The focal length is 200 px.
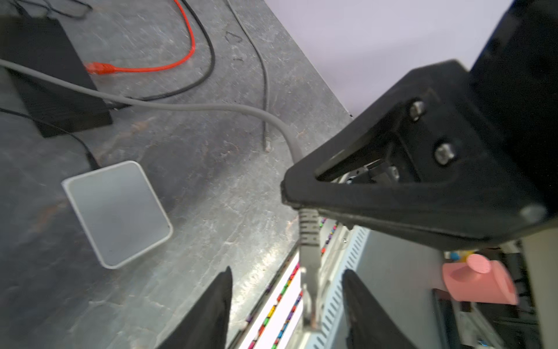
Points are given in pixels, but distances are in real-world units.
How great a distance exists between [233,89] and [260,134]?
10.6cm

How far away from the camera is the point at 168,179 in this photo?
0.926 feet

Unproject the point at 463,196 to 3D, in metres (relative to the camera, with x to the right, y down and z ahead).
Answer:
(0.060, 0.008, 0.065)

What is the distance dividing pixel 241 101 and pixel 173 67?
0.130 metres

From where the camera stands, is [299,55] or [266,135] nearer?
[266,135]

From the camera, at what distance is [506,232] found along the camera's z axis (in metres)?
0.063

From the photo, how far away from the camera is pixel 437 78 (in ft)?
0.279

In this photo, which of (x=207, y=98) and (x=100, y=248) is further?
(x=207, y=98)

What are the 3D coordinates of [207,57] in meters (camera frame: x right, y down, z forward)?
(-0.156, -0.220, 0.405)

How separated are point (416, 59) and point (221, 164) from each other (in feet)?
1.977

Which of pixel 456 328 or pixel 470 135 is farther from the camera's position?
pixel 456 328

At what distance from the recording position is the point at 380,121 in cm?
9.1

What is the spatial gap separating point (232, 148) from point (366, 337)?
327 mm

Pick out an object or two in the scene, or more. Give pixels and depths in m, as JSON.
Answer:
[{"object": "plug", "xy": [311, 296], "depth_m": 0.075}, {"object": "table", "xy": [196, 181], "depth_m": 0.303}]

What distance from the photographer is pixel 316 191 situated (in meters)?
0.085

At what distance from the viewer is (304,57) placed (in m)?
0.618

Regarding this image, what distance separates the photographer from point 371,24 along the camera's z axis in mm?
554

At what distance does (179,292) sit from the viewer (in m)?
0.242
